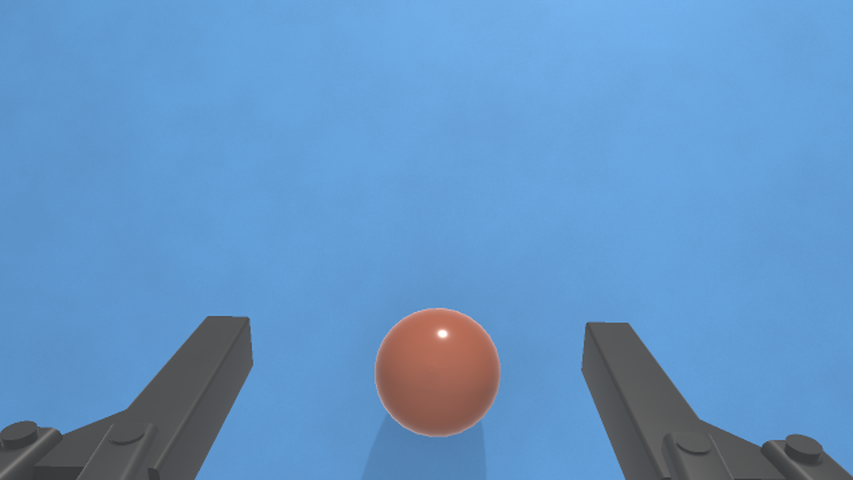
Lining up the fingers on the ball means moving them 0 cm to the right and 4 cm down.
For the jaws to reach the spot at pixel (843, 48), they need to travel 16 cm to the right, 5 cm up and 15 cm forward.
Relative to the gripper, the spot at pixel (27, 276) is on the left.
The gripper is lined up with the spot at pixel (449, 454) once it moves 1 cm to the right and 9 cm down.
